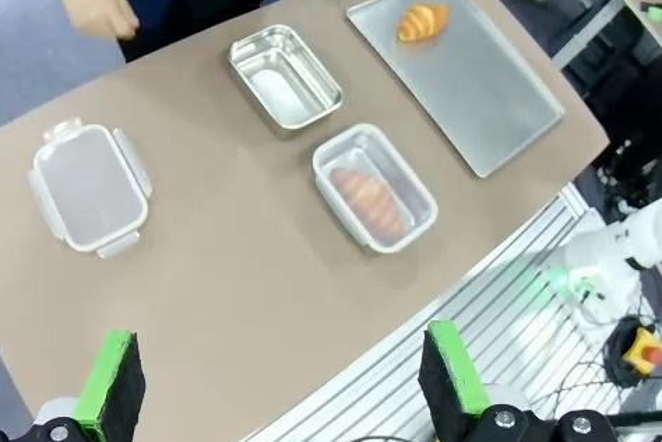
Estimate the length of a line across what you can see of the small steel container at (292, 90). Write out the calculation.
Physical size ≈ 18.0 cm
Opposite edges: (251, 35), (315, 120)
Apparent size = sqrt((315 - 251)^2 + (120 - 35)^2) = 106 px
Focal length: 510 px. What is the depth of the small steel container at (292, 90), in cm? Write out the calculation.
Depth = focal length * physical size / apparent size = 510 * 18.0 / 106 = 86.6 cm
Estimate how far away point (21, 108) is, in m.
1.687
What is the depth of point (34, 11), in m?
1.843
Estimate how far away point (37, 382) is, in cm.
61.4
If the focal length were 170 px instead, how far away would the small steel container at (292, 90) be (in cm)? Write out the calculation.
Depth = focal length * physical size / apparent size = 170 * 18.0 / 106 = 28.9 cm
